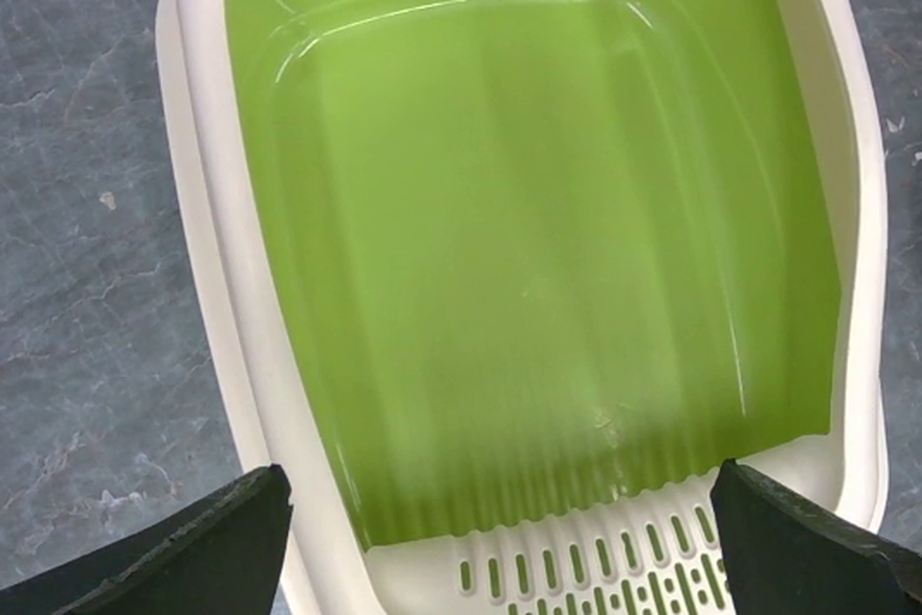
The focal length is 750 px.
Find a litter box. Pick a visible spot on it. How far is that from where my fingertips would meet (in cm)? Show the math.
Where the fingertips would meet: pixel (502, 482), depth ≈ 14.9 cm
Litter box: pixel (532, 171), depth ≈ 40.2 cm
Ahead = object depth − fingertip depth = 40.2 − 14.9 = 25.3 cm
Right of the fingertips ≈ 1.4 cm
Down from the fingertips ≈ -13.5 cm
Distance = √(ahead² + right² + down²) = √(25.3² + 1.4² + (-13.5)²) = 28.7 cm
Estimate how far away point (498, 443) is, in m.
0.401
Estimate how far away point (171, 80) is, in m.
0.237
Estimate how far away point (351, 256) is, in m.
0.387
